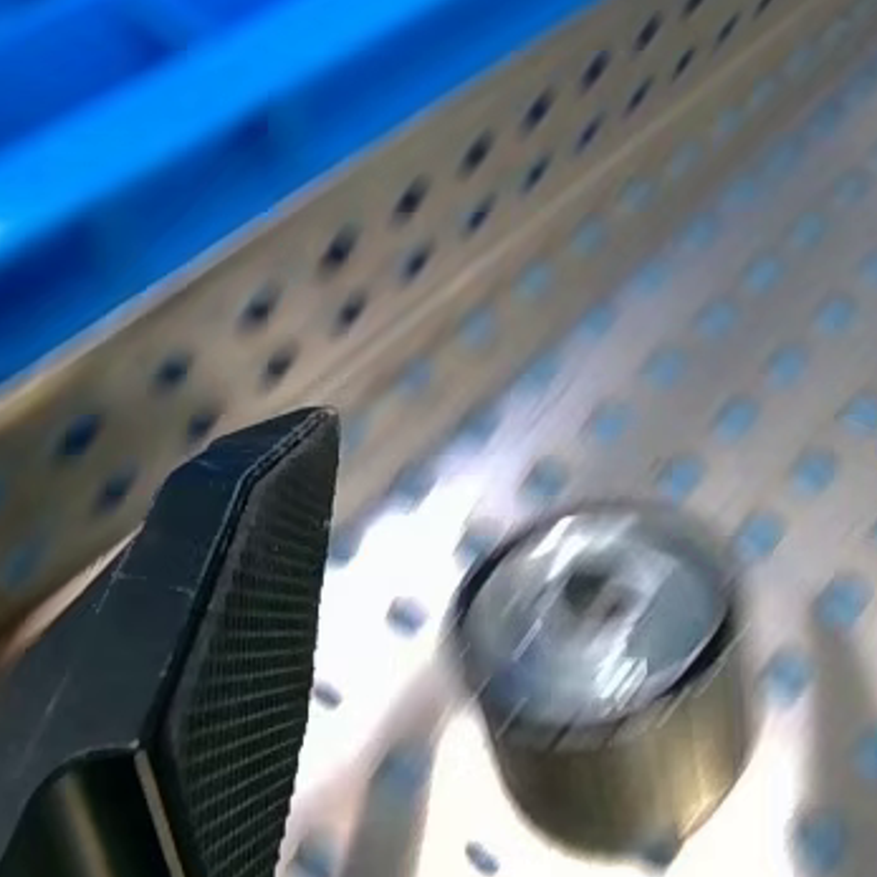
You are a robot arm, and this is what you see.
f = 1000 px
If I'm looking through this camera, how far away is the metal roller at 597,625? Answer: 12.7 cm
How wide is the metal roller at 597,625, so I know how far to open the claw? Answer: 3.3 cm
